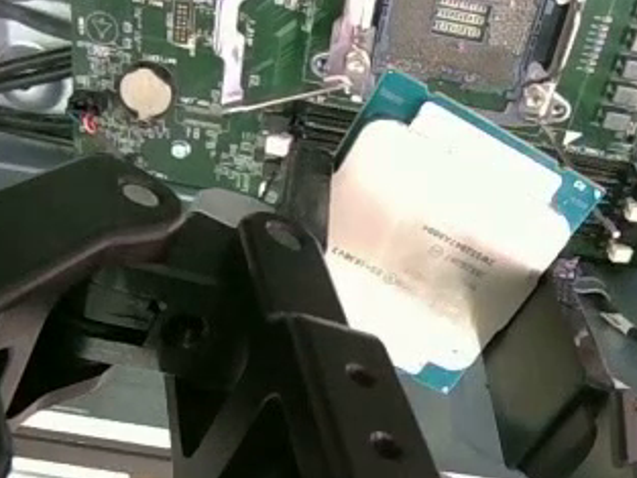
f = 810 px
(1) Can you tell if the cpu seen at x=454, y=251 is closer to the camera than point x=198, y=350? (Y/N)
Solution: N.
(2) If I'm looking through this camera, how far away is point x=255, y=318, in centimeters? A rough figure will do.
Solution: 10 centimeters.
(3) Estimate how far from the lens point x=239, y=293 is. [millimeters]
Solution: 107 millimeters.
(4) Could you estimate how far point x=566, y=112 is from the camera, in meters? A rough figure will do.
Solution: 0.32 meters.
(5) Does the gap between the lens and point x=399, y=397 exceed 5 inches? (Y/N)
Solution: N.
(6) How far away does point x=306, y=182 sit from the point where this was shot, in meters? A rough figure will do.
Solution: 0.14 meters.
